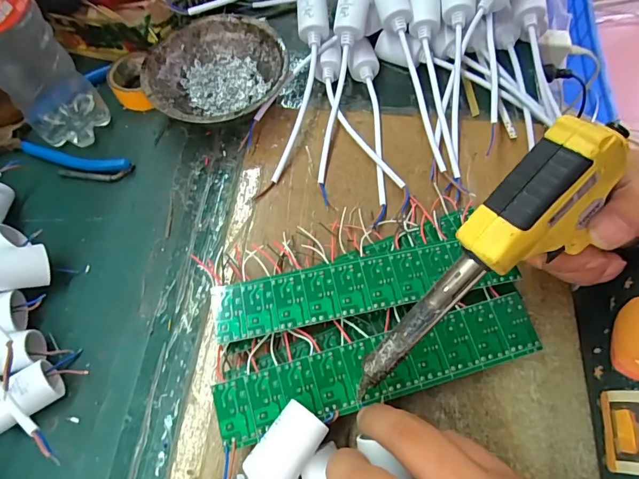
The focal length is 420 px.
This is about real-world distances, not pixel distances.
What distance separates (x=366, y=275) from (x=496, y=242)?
0.100 metres

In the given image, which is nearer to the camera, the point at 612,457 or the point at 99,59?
the point at 612,457

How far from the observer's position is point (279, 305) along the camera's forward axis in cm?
27.8

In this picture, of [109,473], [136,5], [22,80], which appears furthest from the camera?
[136,5]

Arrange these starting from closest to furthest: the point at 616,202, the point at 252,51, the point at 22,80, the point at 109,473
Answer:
the point at 616,202 < the point at 109,473 < the point at 22,80 < the point at 252,51

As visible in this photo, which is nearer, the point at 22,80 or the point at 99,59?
the point at 22,80

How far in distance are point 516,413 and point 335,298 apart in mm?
137

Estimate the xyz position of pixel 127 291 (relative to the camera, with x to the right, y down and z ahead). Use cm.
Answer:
(-14.6, 3.9, 32.3)

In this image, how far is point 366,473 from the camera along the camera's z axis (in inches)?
7.38

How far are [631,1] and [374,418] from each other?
2.193 m

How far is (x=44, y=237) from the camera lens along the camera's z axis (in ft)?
1.122

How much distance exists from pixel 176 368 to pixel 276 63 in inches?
10.85

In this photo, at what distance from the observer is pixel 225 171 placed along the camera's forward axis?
370mm

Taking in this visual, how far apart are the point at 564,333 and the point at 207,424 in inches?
9.82

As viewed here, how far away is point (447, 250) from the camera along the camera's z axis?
0.292 metres

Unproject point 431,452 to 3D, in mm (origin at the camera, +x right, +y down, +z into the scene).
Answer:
(51, 97, 194)

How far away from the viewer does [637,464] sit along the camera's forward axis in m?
0.225

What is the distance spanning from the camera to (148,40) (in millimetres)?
399

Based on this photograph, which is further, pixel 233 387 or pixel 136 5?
pixel 136 5

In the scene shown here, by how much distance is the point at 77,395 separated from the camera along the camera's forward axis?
0.946ft

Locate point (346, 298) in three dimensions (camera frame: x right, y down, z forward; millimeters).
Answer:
(18, 38, 279)

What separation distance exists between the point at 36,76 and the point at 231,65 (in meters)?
0.164

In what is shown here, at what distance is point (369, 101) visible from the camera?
15.59 inches
